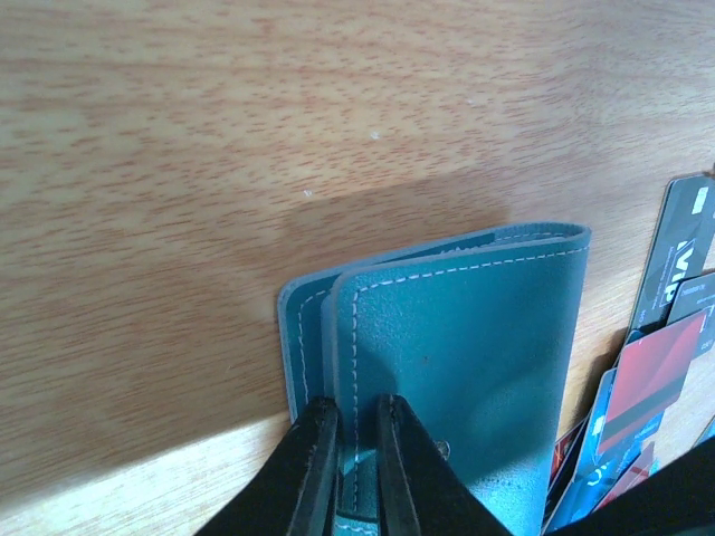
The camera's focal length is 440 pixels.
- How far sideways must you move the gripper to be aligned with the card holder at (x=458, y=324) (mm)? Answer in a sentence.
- Lining my fingers up with the card holder takes a sideways move of 22 millimeters to the right.
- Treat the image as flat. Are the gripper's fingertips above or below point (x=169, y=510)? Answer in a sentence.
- In the image, the gripper's fingertips are above point (x=169, y=510).
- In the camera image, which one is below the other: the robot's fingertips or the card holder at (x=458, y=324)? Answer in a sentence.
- In the camera image, the robot's fingertips are below the card holder at (x=458, y=324).
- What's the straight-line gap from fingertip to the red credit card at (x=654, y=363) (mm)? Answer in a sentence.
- The gap between the jaw tips and the red credit card at (x=654, y=363) is about 174 millimeters.
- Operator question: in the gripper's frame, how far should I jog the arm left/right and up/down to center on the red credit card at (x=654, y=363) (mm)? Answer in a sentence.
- The sideways and vertical offset from the gripper's axis to the red credit card at (x=654, y=363) is 137 millimeters to the right and 56 millimeters down.
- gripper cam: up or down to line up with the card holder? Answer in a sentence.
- In this camera frame, the fingers aim at the card holder once they move up.
